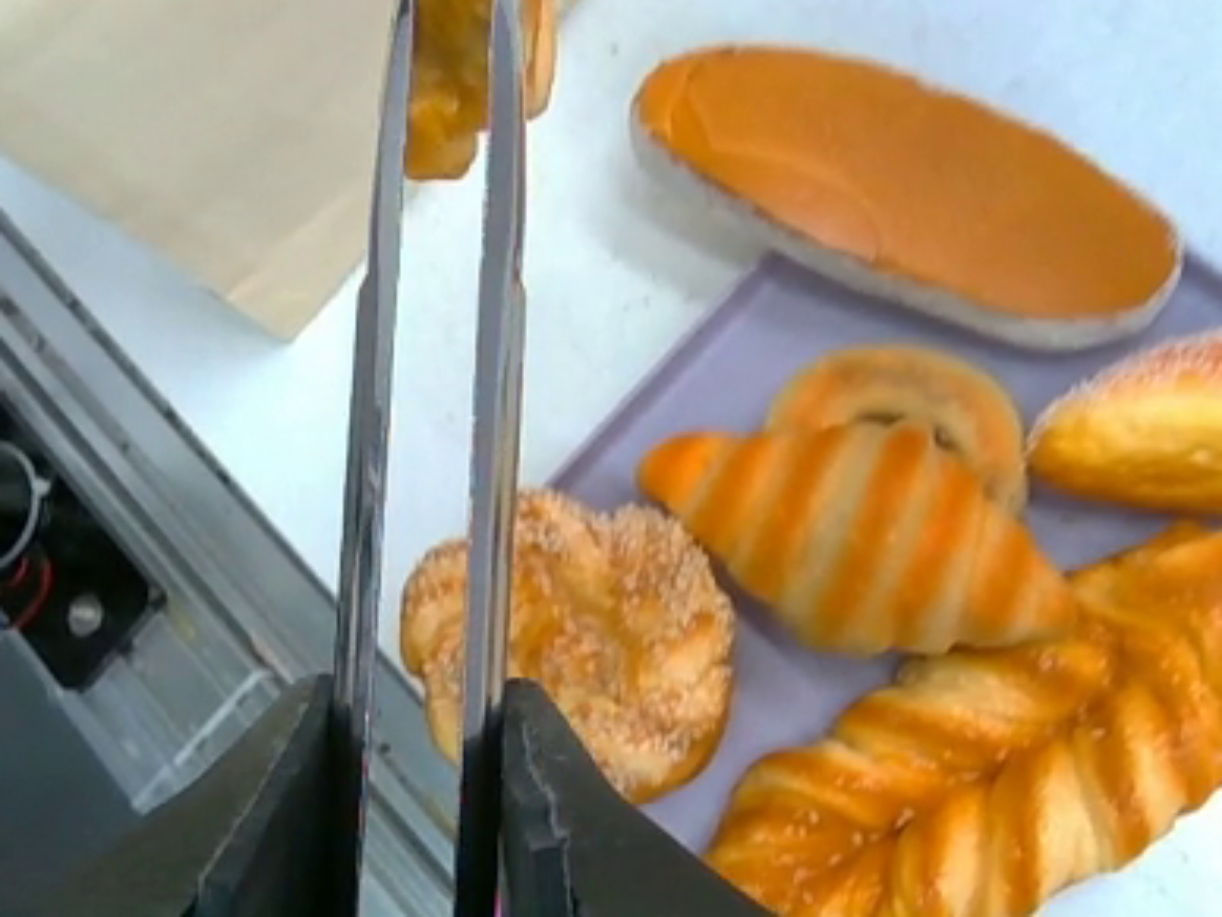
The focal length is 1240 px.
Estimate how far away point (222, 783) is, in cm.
10.8
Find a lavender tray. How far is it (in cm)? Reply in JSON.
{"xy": [716, 379], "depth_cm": 51.1}
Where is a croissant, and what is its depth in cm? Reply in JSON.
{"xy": [858, 527], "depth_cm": 40.0}
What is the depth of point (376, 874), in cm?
54.1
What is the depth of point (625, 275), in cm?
53.8
